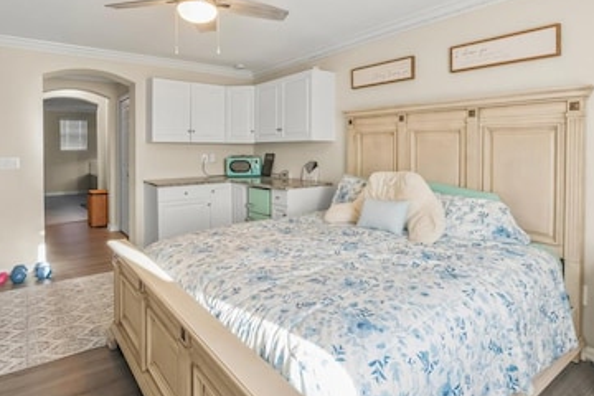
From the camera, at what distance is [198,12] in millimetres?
2228

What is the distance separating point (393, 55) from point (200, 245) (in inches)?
98.1

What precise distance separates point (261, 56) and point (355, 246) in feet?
10.7

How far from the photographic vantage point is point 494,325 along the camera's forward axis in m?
1.70

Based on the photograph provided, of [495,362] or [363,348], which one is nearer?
[363,348]

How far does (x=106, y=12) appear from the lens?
3292mm

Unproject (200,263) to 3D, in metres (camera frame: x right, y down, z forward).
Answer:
(-0.49, 0.33, 2.10)

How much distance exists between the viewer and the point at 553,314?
214cm

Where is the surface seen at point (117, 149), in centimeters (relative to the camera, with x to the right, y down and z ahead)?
(-292, -83, 663)

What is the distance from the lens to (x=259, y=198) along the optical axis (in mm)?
4532

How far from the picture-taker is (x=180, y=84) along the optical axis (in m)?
4.89

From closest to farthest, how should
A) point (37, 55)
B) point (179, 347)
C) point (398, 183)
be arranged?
point (179, 347) → point (398, 183) → point (37, 55)

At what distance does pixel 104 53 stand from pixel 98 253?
2.49 metres

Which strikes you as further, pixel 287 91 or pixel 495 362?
pixel 287 91

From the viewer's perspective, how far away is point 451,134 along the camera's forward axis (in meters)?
3.10

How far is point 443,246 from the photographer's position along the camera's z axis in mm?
2347

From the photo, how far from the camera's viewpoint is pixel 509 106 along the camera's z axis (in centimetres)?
270

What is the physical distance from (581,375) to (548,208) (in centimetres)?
101

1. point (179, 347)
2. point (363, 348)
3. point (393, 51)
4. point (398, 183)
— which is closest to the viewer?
point (363, 348)

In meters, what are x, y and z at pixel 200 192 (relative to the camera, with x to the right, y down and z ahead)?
(-1.17, -0.09, 4.96)

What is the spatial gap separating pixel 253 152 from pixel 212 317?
14.3ft

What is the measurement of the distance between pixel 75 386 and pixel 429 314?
207 cm

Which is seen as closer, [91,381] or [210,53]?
[91,381]
